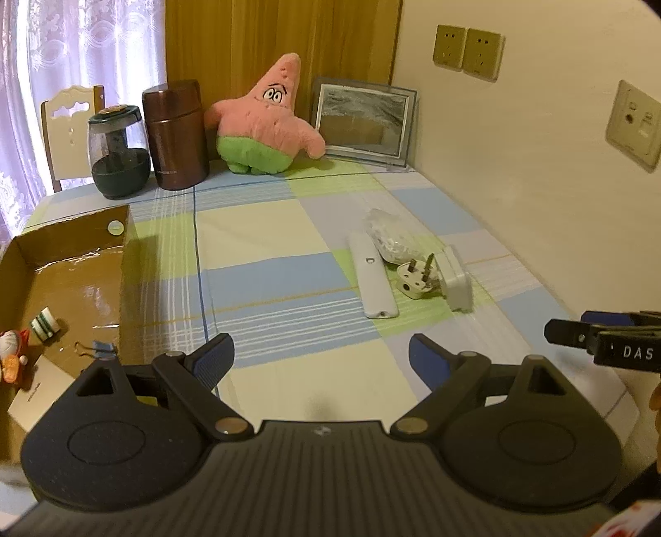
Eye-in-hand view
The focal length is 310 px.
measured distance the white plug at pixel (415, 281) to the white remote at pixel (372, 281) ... 52 millimeters.
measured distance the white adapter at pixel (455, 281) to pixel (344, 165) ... 390 millimeters.
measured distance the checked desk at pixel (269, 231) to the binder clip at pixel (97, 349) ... 277 millimeters.
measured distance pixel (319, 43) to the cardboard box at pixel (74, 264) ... 606 millimeters.
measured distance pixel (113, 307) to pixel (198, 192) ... 274 millimeters.
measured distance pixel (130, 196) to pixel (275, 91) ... 337 millimeters.
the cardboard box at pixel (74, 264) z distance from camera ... 341 millimeters.
